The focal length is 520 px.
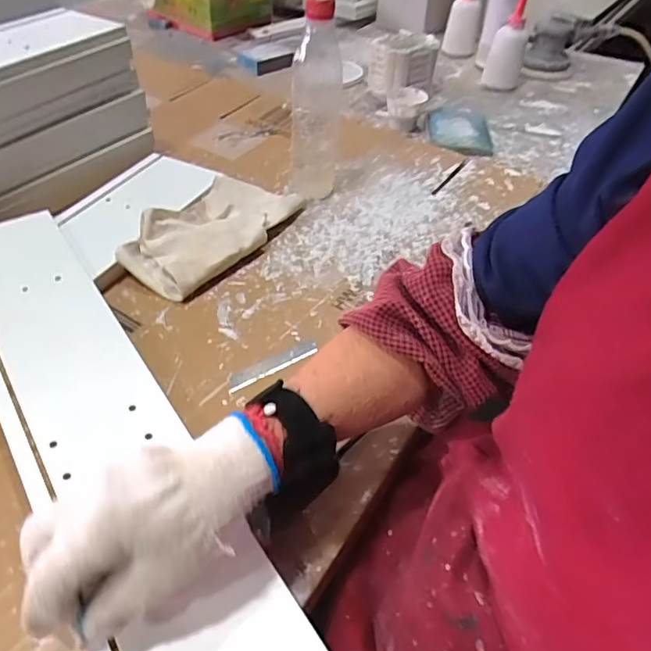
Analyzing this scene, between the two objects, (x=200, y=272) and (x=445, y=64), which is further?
(x=445, y=64)

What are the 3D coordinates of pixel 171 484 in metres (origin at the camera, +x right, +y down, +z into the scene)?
(-0.079, 0.081, 0.253)

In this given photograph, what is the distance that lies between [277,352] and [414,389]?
20.4 cm

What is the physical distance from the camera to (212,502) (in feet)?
0.847

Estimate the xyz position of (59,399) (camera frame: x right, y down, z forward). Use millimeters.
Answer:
(-218, 61, 404)

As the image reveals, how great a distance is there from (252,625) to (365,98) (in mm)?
884

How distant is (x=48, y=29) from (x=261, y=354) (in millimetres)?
538

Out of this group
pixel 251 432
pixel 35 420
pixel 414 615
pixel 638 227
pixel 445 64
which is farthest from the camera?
pixel 445 64

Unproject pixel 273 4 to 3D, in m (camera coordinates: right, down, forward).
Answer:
(-0.122, -0.707, 1.189)

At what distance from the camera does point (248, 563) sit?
0.327 metres

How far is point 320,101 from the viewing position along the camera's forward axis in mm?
862

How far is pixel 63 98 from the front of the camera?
1.969 ft

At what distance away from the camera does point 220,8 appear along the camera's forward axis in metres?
1.120

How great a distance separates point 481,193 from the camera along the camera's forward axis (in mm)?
724

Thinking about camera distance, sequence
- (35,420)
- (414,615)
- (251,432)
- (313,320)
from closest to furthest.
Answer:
(251,432) < (414,615) < (35,420) < (313,320)

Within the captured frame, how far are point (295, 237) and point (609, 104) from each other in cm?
65.5

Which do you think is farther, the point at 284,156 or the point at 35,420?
the point at 284,156

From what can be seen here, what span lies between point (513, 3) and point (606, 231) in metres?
0.950

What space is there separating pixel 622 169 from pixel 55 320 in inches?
17.78

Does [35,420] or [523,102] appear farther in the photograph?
[523,102]

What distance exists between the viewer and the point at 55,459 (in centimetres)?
36.7

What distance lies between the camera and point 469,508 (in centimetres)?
34.0

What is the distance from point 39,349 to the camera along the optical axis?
43.7 cm
